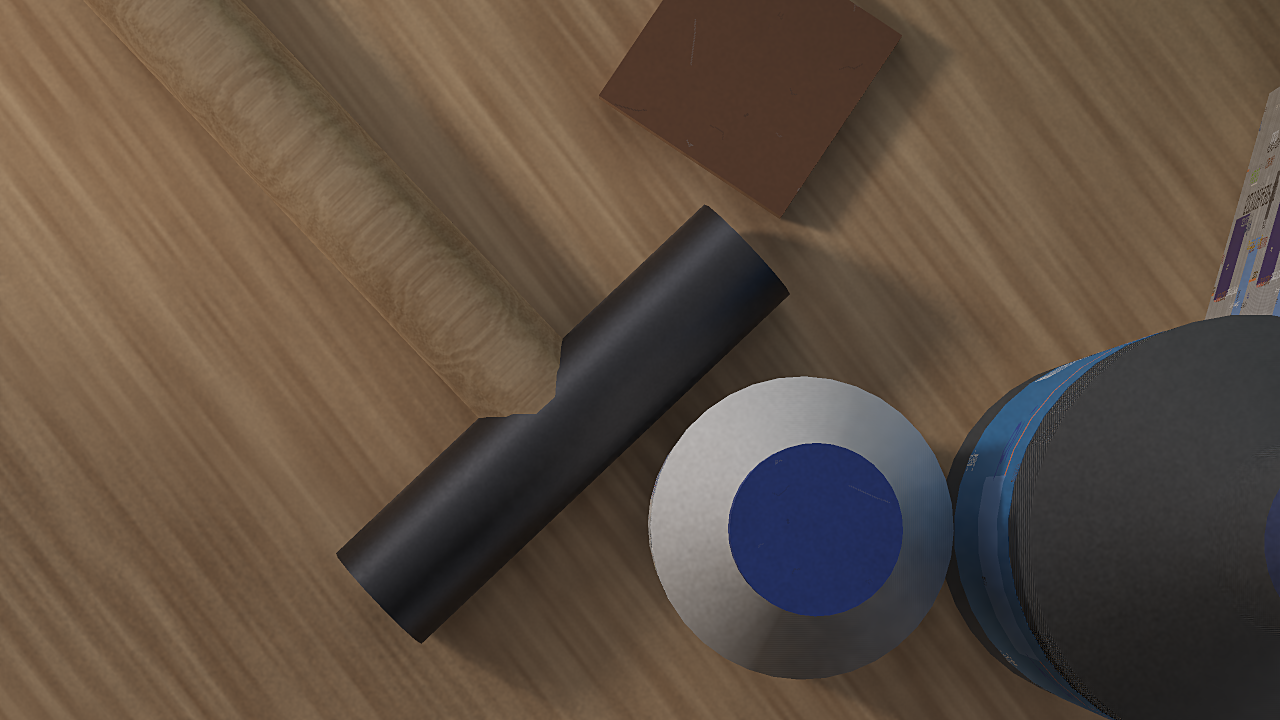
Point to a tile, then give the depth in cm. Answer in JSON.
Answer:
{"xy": [751, 85], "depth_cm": 80.8}

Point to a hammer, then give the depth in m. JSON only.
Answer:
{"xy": [454, 310], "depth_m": 0.787}

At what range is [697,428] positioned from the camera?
2.257 feet

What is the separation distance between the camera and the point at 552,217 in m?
0.813

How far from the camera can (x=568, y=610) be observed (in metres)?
0.810

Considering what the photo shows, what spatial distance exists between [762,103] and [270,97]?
0.353 ft

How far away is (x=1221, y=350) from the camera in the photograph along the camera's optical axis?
2.011 ft

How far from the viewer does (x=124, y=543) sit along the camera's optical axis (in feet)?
2.659

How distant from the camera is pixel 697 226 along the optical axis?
79.2 cm

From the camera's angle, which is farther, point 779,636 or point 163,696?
point 163,696

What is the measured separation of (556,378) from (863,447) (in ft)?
0.442

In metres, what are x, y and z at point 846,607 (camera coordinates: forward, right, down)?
(0.637, 0.036, 0.043)

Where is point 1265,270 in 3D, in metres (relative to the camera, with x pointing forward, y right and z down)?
(0.745, 0.127, -0.018)

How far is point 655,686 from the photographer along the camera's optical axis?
80.9cm

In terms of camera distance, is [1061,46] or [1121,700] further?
[1061,46]

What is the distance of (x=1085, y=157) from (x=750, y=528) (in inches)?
8.17

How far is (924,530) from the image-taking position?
675 millimetres

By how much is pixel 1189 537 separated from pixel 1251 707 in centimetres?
3.9
